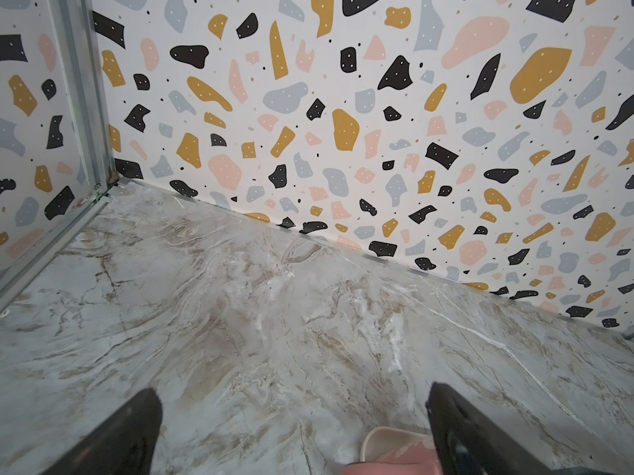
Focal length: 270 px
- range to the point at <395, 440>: 30.7 cm
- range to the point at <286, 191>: 49.2 cm
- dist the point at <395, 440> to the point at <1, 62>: 56.8 cm
